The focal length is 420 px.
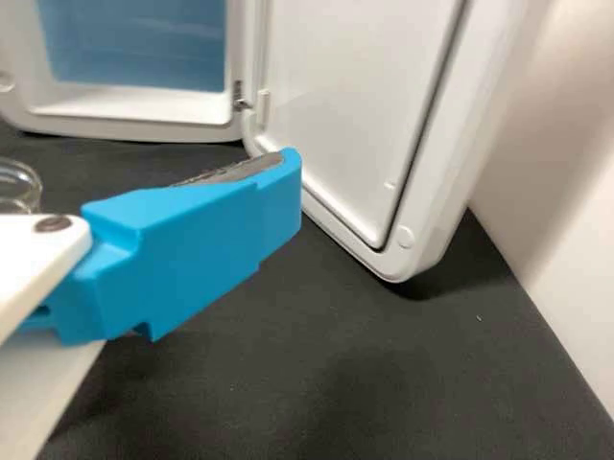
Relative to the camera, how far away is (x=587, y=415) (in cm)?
28.7

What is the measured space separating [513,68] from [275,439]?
245mm

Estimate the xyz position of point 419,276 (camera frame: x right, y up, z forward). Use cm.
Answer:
(10.2, -4.0, 36.7)

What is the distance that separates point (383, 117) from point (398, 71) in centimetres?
3.3

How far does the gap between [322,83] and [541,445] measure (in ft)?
0.972

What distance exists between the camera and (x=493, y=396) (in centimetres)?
28.8

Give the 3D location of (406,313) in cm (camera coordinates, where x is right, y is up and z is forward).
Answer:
(8.2, -6.6, 33.3)

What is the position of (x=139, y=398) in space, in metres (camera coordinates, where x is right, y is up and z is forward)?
(-0.099, -0.101, 0.255)

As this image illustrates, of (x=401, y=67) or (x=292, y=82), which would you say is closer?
(x=401, y=67)

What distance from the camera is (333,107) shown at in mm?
333

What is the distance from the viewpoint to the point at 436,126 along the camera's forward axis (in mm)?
257

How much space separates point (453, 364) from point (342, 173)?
16.9 centimetres

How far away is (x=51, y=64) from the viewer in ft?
1.615

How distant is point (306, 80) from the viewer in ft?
1.162

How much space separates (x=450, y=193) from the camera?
270mm

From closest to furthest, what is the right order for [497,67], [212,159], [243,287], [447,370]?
1. [497,67]
2. [447,370]
3. [243,287]
4. [212,159]

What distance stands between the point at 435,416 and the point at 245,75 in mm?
357

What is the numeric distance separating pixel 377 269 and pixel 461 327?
7.8 cm

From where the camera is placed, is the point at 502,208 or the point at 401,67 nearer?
the point at 401,67

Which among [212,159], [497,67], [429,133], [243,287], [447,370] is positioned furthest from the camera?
[212,159]

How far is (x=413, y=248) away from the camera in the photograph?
0.304 meters

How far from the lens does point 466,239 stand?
1.365ft
